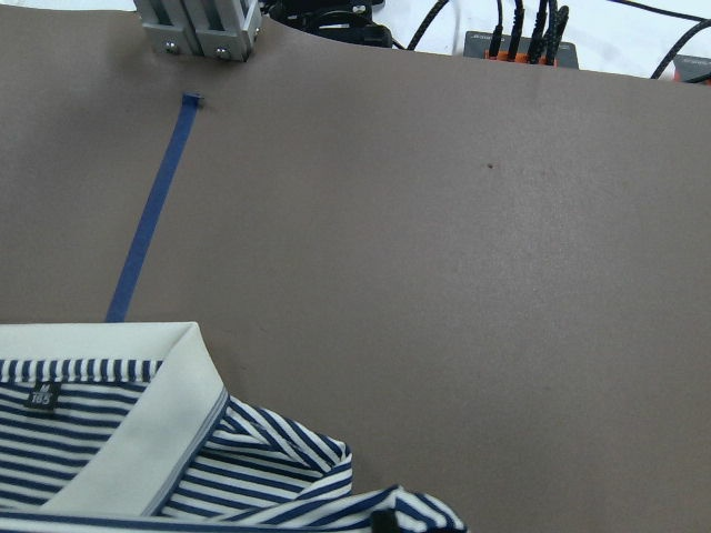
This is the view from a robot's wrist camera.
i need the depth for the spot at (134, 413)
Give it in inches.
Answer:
I'd estimate 9.7in.
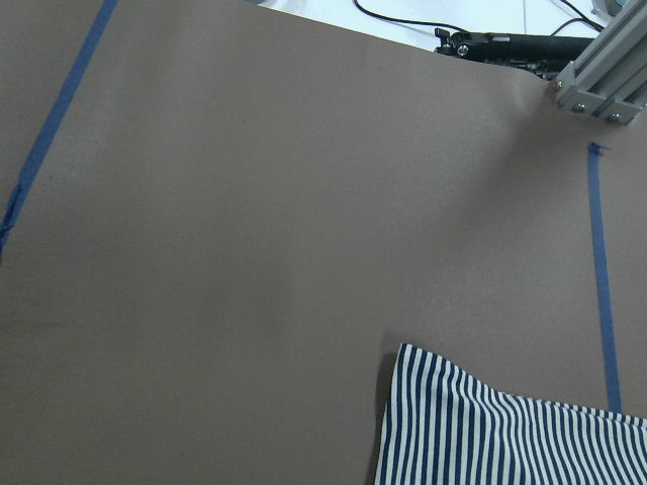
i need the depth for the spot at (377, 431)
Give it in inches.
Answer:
I'd estimate 10.8in.
